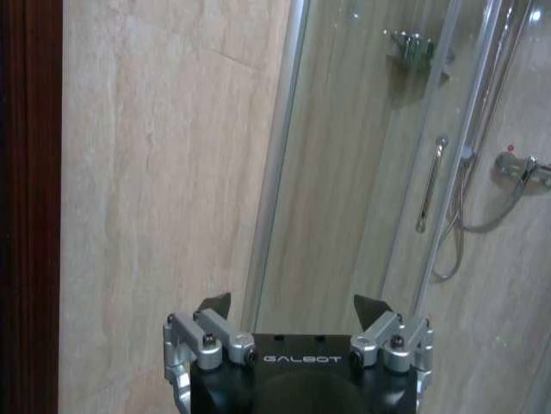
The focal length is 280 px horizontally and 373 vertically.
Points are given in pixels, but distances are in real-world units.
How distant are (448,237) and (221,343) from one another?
1.29 meters

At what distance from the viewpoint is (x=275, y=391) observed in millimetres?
120

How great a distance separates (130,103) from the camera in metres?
0.54

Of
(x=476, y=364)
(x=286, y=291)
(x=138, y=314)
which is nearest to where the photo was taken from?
(x=138, y=314)

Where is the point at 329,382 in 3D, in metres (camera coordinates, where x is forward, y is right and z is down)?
(0.124, 0.022, 0.058)

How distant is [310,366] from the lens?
0.435 feet

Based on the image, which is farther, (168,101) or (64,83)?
(168,101)

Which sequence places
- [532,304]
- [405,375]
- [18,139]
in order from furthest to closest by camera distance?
1. [532,304]
2. [18,139]
3. [405,375]

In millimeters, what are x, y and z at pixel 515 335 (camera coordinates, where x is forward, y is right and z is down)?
(1099, 930, 373)

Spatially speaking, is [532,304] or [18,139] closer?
[18,139]

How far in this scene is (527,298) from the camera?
1.07 meters

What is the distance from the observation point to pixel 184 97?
0.61 meters

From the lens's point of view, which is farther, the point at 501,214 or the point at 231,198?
the point at 501,214

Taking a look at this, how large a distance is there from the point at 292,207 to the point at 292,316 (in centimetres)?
23.9

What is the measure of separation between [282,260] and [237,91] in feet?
1.26

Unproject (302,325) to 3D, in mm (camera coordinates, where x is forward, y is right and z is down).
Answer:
(804, 68, 251)

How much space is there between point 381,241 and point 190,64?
1.715 feet

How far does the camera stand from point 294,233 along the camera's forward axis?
0.81 m

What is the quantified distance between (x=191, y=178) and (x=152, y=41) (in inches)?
8.99

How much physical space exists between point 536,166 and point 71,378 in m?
1.49

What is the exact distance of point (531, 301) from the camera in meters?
1.07

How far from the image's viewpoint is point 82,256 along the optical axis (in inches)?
21.22

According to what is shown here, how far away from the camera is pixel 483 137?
1146 millimetres
